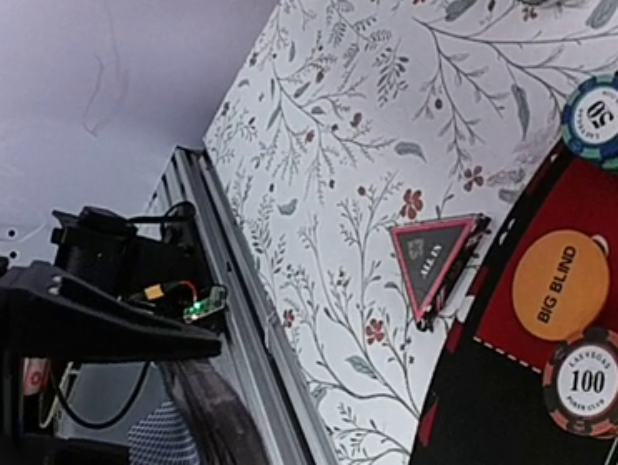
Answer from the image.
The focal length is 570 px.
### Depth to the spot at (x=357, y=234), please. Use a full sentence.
The spot at (x=357, y=234) is at a depth of 36.4 cm.

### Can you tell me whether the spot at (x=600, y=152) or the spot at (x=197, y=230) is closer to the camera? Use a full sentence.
Looking at the spot at (x=600, y=152) and the spot at (x=197, y=230), the camera sits closer to the spot at (x=600, y=152).

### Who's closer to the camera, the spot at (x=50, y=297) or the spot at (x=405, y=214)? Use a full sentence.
Between the spot at (x=50, y=297) and the spot at (x=405, y=214), the lens is nearest to the spot at (x=50, y=297).

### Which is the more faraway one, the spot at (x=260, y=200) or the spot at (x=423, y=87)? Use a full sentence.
In terms of distance to the camera, between the spot at (x=260, y=200) and the spot at (x=423, y=87) the larger belongs to the spot at (x=260, y=200).

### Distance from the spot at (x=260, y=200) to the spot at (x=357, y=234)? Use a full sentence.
Measured in 3D, the distance from the spot at (x=357, y=234) to the spot at (x=260, y=200) is 14.5 cm.

